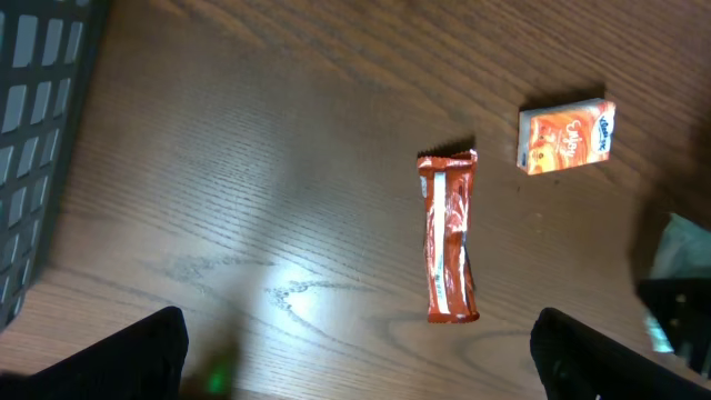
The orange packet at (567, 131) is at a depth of 30 centimetres.
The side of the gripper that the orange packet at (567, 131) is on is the right.
